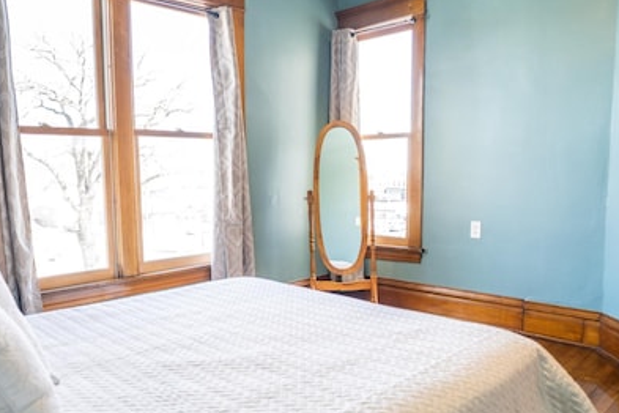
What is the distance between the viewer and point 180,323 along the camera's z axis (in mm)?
1727

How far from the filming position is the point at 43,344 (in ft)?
4.96

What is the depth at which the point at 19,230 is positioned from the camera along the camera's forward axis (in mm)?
2540

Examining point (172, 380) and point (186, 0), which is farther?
point (186, 0)

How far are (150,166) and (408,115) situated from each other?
2.02 meters

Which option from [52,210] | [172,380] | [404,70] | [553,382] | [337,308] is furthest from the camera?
[404,70]

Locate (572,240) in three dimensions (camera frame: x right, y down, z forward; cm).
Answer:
(169, 22, 328)

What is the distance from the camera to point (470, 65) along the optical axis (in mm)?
3707

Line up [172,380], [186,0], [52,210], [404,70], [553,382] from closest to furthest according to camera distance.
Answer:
1. [172,380]
2. [553,382]
3. [52,210]
4. [186,0]
5. [404,70]

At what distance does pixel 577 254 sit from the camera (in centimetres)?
327

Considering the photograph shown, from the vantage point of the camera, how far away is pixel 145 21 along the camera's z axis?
3.23m

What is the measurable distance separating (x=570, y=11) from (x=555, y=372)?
257cm

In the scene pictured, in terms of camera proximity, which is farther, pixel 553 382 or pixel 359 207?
pixel 359 207

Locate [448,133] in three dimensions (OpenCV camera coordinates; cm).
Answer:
(104, -54, 382)

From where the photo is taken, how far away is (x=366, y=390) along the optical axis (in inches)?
46.5

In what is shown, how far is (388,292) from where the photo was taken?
13.7 ft

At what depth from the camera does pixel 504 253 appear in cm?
358

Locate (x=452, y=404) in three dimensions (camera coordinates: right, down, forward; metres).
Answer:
(0.34, 0.47, 1.18)

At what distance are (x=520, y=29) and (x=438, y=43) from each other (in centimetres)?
59

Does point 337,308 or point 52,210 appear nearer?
point 337,308

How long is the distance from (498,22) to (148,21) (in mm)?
2360

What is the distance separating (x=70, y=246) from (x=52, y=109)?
0.79m

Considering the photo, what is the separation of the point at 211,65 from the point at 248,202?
98 cm
